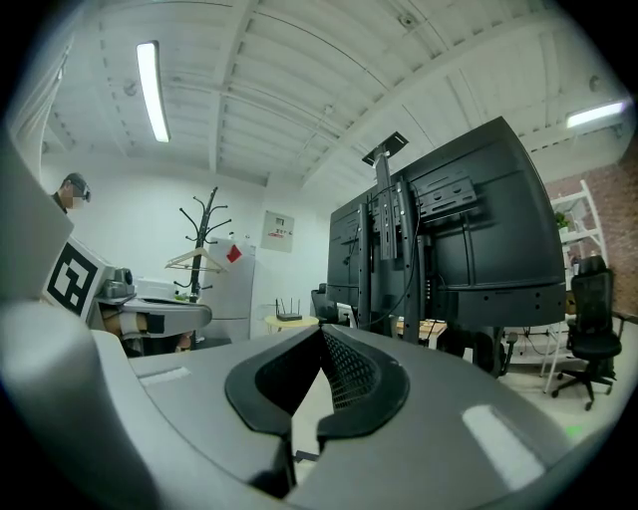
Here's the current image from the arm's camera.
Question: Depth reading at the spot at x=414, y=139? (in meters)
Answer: 1.47m

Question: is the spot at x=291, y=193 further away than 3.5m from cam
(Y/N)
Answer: N

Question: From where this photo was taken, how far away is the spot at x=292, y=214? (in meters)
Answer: 2.38m

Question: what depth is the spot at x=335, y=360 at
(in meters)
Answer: 0.09m

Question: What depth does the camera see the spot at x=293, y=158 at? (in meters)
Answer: 2.05m

